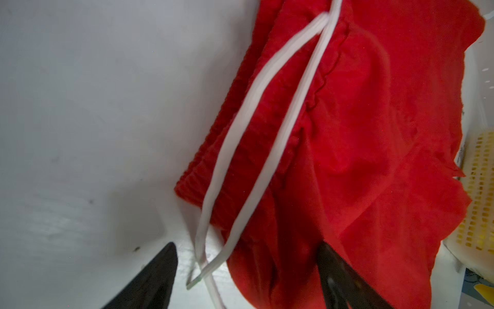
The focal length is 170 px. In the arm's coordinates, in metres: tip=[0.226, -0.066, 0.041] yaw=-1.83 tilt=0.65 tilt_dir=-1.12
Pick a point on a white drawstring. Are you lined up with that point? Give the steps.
White drawstring: at (256, 106)
Spot straight below the gripper: (240, 246)
Gap right in the picture ≈ 0.007 m
Gap up in the picture ≈ 0.072 m
Picture right, in the arm's axes = (cos(yaw), sin(yaw)) = (cos(-1.83), sin(-1.83)) = (-0.256, -0.967)
Picture up, in the arm's axes = (-sin(yaw), cos(yaw)) = (0.967, -0.256)
Move = gap right · picture right + gap up · picture up = 0.007 · (-0.256, -0.967) + 0.072 · (0.967, -0.256) = (0.068, -0.025) m
Target = tip + move = (0.226, -0.066) + (0.068, -0.025) = (0.294, -0.091) m
Length of the move = √(0.068² + (-0.025)²) = 0.072 m
Lined up (within 0.02 m)? 0.072 ≥ 0.02, so no
